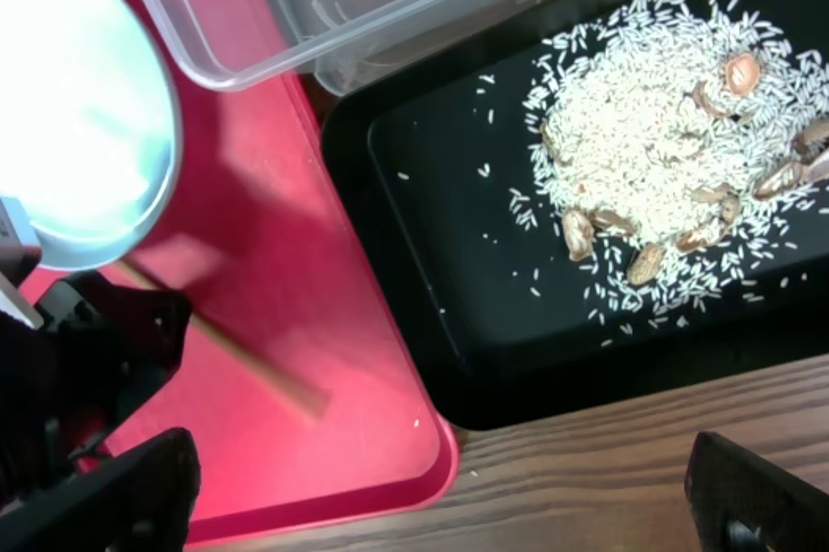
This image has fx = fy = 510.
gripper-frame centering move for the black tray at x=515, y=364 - 4.2 cm to the right, 10.5 cm down
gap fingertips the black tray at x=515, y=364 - 21.1 cm
